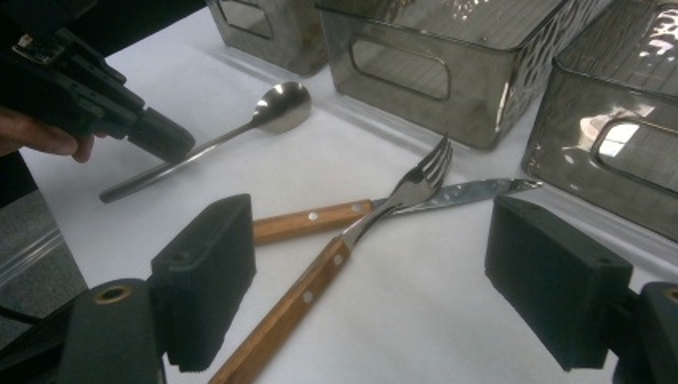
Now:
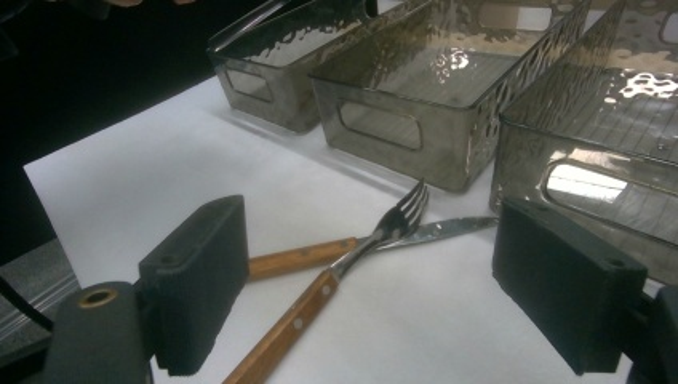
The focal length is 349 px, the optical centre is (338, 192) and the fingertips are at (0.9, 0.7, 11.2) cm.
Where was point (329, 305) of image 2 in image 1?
[341, 275]
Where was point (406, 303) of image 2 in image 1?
[426, 275]
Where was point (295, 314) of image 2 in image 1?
[304, 286]
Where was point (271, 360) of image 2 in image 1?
[278, 337]
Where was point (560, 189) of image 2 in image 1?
[615, 152]
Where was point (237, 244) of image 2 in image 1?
[245, 242]
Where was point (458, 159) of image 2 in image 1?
[489, 111]
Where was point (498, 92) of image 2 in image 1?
[546, 31]
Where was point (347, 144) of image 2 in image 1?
[358, 91]
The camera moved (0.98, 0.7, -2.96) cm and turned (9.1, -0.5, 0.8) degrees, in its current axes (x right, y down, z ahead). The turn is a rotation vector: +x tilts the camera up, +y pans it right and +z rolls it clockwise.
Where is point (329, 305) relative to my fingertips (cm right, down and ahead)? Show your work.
In image 1: (341, 275)
Lens distortion: small
Corrected for the turn = (341, 275) rotated by (-9.1, 0.5, -0.8) degrees = (346, 336)
Shift in y = 336 - 305 = 31 px
Pixels from centre = 336 - 192 = 144 px
Depth = (focal length · move down - pixels from centre · move ahead) / shift = (349 · 0.7 - 144 · (-2.96)) / 31 = (244.3 - (-426.24)) / 31 = 670.54 / 31 = 21.6 cm
Right of the camera = (x - centre x) · depth / focal length = (329 - 338) · 21.6 / 349 = -0.6 cm
Down from the camera = (y - centre y) · depth / focal length = (305 - 192) · 21.6 / 349 = 7.0 cm
Offset = (right, down, depth) - fingertips = (-0.6, 7.0, 21.6) - (0.9, 0.7, 11.2) = (-1.5, 6.3, 10.4) cm
Between the fingers? no
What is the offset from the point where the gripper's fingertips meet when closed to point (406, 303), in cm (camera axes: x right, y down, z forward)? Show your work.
In image 1: (426, 275)
Lens distortion: small
Corrected for the turn = (426, 275) rotated by (-9.1, 0.5, -0.8) degrees = (436, 335)
Shift in y = 335 - 303 = 32 px
Pixels from centre = 335 - 192 = 143 px
Depth = (focal length · move down - pixels from centre · move ahead) / shift = (349 · 0.7 - 143 · (-2.96)) / 32 = (244.3 - (-423.28)) / 32 = 667.58 / 32 = 20.9 cm
Right of the camera = (x - centre x) · depth / focal length = (406 - 338) · 20.9 / 349 = 4.1 cm
Down from the camera = (y - centre y) · depth / focal length = (303 - 192) · 20.9 / 349 = 6.6 cm
Offset = (right, down, depth) - fingertips = (4.1, 6.6, 20.9) - (0.9, 0.7, 11.2) = (3.2, 5.9, 9.7) cm
Between the fingers? no
